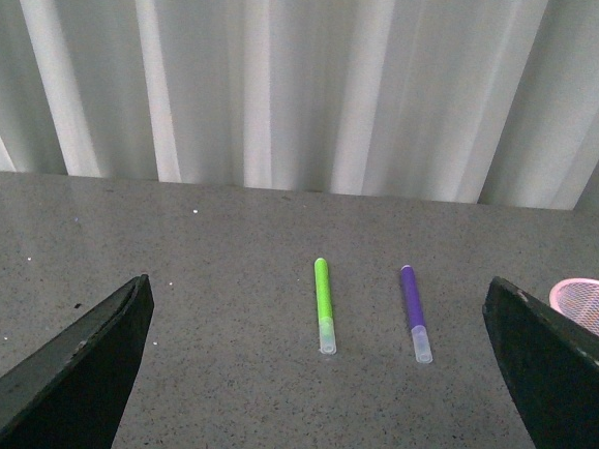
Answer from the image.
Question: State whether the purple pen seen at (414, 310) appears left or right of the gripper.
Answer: right

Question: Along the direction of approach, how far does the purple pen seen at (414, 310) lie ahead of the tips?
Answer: 25.6 cm

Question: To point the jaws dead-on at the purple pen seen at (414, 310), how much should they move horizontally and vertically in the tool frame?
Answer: 14.2 cm to the right, 25.5 cm down

